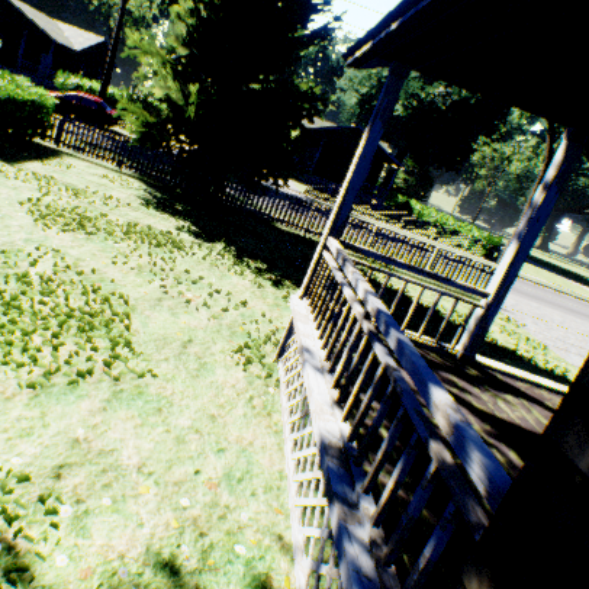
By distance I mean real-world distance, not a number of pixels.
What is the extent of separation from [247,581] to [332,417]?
136 centimetres

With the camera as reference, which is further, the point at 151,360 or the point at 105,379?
the point at 151,360

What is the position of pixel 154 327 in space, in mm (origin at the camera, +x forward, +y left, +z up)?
(6587, 2047, -458)

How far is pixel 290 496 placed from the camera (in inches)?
182

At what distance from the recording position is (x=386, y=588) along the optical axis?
2.71 meters

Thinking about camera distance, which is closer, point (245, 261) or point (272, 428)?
point (272, 428)

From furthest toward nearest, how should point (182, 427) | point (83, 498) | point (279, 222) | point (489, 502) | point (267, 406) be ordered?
point (279, 222) → point (267, 406) → point (182, 427) → point (83, 498) → point (489, 502)

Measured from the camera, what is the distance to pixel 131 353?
5.73 meters

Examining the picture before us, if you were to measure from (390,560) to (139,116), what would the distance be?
51.1 feet

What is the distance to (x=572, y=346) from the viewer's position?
17.3 m

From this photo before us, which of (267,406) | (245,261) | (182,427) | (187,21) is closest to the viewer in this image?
(182,427)

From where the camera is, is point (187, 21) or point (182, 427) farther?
point (187, 21)

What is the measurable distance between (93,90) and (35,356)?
36.2m

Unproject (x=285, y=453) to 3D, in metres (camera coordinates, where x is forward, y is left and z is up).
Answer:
(5.26, 0.15, -1.68)

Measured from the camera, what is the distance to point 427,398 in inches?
113

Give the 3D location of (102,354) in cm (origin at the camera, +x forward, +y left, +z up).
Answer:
(543, 233, -71)

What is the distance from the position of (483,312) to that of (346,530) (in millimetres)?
4857

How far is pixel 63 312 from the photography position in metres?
5.86

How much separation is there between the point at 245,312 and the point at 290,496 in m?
4.24

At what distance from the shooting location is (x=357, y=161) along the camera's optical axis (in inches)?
245

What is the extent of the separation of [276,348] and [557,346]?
486 inches

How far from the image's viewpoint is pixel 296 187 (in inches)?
1460

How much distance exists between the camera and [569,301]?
30.5 m
